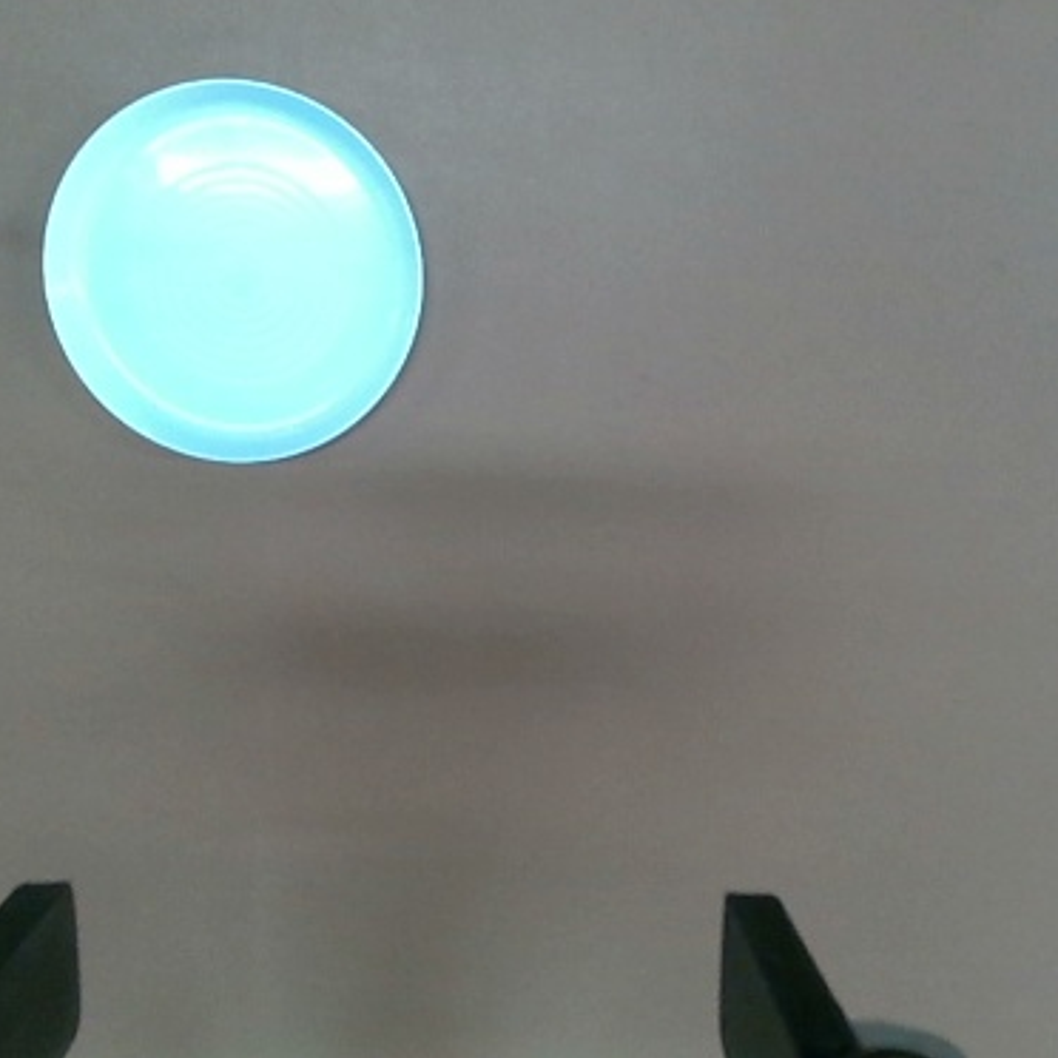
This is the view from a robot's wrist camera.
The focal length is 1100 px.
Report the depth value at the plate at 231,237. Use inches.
Depth: 21.7 in.
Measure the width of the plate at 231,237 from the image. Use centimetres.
roughly 18.7 cm
